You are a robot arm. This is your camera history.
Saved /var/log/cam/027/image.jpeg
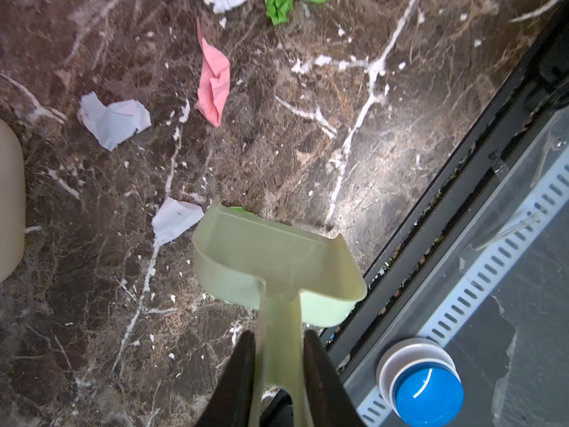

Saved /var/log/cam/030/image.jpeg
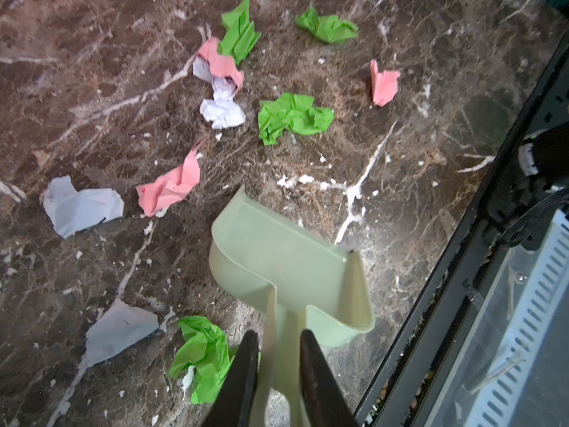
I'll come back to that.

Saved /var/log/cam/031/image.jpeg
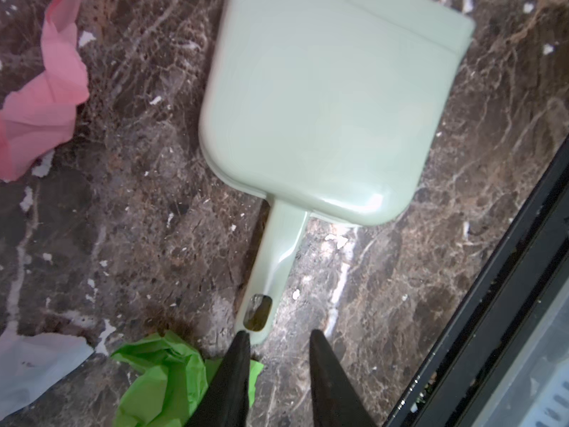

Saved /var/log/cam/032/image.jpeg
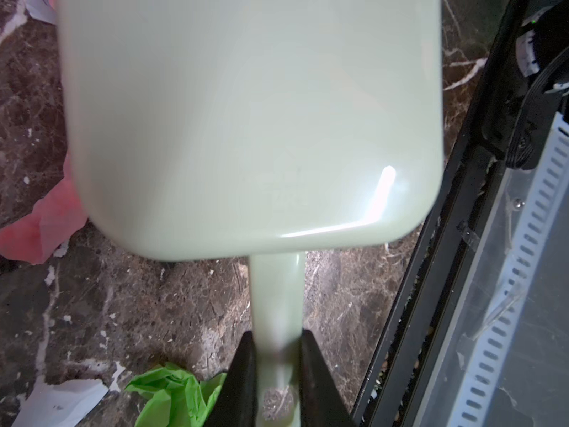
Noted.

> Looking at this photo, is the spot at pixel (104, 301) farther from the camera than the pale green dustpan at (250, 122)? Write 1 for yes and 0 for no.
1
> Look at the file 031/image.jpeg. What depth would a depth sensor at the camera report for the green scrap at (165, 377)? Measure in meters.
0.116 m
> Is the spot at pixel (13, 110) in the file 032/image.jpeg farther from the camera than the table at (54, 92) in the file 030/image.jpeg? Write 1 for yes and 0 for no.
0
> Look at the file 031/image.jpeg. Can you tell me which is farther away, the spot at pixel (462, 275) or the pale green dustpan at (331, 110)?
the spot at pixel (462, 275)
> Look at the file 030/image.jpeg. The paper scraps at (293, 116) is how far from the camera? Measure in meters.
0.243 m
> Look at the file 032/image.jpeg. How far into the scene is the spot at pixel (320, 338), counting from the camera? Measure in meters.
0.198 m
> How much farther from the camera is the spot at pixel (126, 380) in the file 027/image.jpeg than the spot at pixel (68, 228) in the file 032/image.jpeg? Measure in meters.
0.145 m
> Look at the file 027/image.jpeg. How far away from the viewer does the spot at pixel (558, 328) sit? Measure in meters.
0.288 m
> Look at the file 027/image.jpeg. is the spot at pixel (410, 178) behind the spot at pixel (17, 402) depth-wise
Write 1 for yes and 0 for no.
0
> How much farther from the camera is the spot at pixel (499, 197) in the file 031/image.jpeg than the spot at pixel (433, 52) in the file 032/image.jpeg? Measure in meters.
0.092 m
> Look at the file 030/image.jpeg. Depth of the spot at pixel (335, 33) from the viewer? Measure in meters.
0.268 m
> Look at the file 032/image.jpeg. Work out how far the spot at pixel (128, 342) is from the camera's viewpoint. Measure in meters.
0.167 m
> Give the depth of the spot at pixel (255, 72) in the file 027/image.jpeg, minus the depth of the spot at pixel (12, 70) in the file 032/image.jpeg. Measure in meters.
0.082 m
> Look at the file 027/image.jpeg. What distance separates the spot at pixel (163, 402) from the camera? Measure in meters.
0.298 m
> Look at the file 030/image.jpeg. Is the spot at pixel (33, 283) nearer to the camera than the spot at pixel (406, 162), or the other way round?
the spot at pixel (33, 283)
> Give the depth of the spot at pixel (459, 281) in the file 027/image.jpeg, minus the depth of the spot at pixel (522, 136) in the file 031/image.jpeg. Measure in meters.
0.121 m
